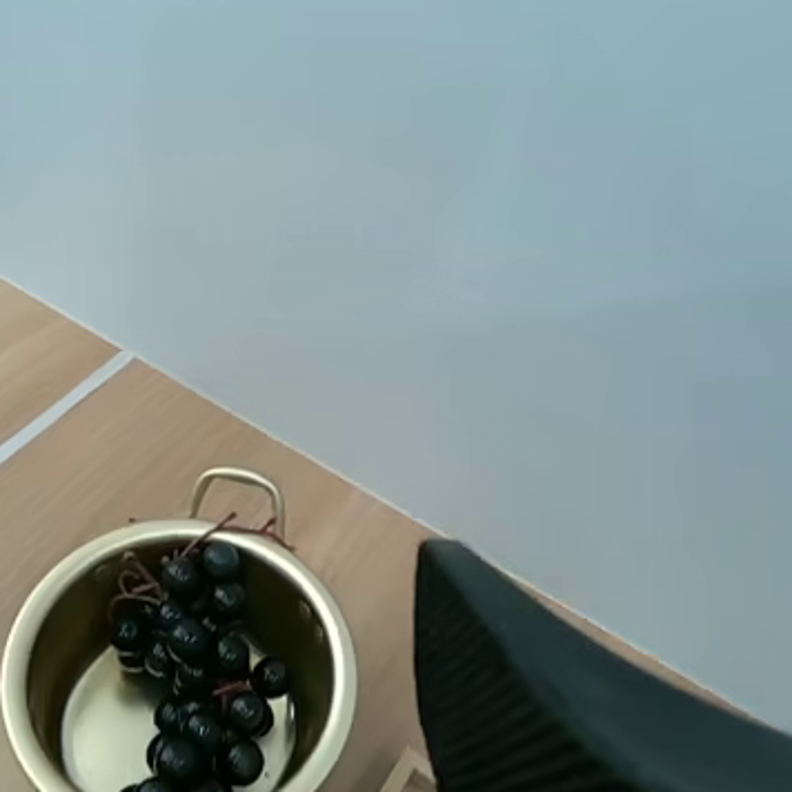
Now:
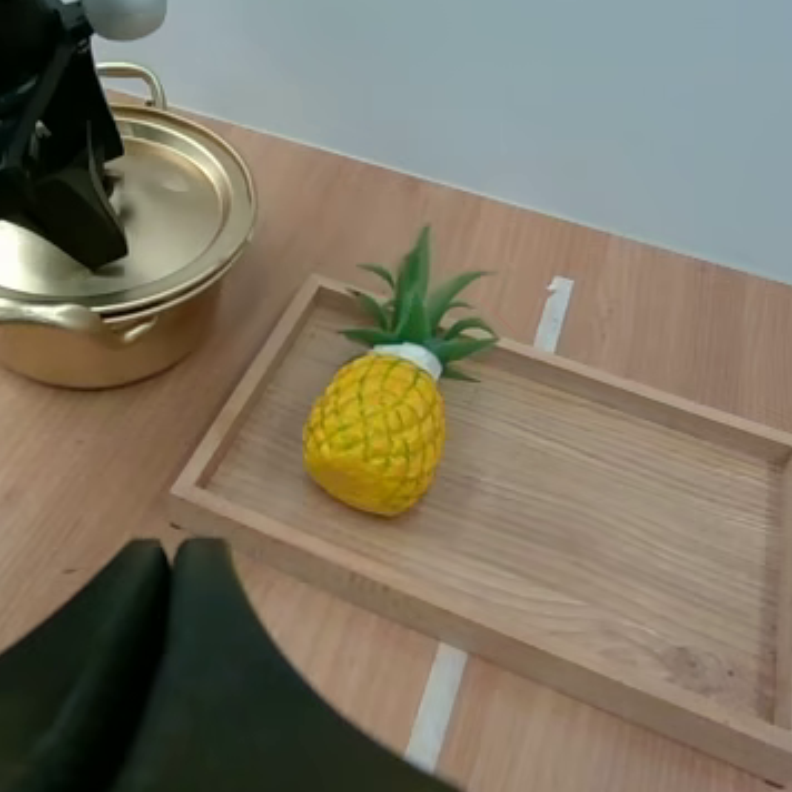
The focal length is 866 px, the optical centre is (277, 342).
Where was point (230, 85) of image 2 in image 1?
[359, 449]
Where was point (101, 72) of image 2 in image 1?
[226, 476]
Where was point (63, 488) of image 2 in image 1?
out of view
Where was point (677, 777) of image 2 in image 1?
out of view
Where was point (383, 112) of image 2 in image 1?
[517, 525]
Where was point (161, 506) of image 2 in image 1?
out of view
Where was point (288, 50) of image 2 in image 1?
[425, 442]
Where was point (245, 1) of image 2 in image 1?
[389, 390]
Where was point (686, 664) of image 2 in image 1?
out of view
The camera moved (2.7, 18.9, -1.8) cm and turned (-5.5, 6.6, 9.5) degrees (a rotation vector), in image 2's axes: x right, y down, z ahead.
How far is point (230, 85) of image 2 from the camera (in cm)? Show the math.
Match in image 1: (359, 449)
Lens distortion: small
Corrected for the turn = (359, 449) rotated by (5.5, -6.6, -9.5) degrees = (269, 359)
Shift in y = 359 - 85 = 274 px
Pixels from centre = 359 - 342 = 17 px
Depth = (focal length * move down - pixels from centre * move ahead) / shift = (866 * 18.9 - 17 * (-1.8)) / 274 = (16367.4 - (-30.6)) / 274 = 16398 / 274 = 59.8 cm
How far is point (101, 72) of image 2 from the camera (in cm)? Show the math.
Match in image 1: (226, 476)
Lens distortion: small
Corrected for the turn = (226, 476) rotated by (5.5, -6.6, -9.5) degrees = (142, 408)
Shift in y = 408 - 72 = 336 px
Pixels from centre = 408 - 342 = 66 px
Depth = (focal length * move down - pixels from centre * move ahead) / shift = (866 * 18.9 - 66 * (-1.8)) / 336 = (16367.4 - (-118.8)) / 336 = 16486.2 / 336 = 49.1 cm
